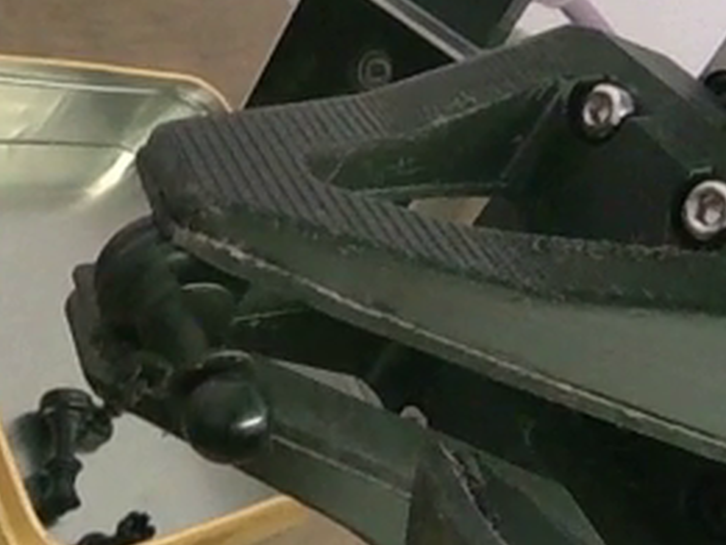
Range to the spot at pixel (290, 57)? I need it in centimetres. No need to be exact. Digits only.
21
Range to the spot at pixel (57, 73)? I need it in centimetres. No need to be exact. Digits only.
40
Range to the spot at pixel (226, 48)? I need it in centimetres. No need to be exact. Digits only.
62
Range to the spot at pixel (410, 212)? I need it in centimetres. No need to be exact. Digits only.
11
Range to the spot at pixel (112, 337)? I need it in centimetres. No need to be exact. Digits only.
11
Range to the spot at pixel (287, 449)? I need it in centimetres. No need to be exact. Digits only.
12
